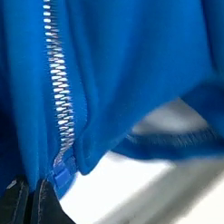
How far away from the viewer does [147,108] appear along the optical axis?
0.207m

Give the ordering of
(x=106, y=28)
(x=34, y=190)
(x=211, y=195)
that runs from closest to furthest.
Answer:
(x=34, y=190)
(x=106, y=28)
(x=211, y=195)

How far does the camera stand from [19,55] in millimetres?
135

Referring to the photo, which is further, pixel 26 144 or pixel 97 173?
pixel 97 173

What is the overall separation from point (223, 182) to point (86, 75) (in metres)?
0.253

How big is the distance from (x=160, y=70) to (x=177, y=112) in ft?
0.281

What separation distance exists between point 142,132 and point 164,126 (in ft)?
0.067

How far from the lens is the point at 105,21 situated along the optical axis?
183 mm

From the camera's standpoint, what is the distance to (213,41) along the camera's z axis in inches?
9.06

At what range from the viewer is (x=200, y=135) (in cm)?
27.9

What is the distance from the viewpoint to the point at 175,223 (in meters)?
0.305

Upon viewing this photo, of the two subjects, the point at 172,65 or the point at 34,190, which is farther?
the point at 172,65

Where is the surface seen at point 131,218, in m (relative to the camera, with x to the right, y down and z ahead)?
(0.014, 0.081, 0.269)

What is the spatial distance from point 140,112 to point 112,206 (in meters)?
0.085

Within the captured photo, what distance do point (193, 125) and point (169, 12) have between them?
0.345 feet

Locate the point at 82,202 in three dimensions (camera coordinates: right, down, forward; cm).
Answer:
(-2.0, 6.0, 23.2)

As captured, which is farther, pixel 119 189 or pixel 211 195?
pixel 211 195

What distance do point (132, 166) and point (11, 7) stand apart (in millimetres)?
170

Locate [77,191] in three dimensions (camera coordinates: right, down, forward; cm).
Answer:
(-2.2, 5.2, 22.9)

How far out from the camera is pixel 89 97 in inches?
6.85

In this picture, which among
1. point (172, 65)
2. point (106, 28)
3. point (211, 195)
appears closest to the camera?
point (106, 28)

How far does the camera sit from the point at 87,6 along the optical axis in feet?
0.584

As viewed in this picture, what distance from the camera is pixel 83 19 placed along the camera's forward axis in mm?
177
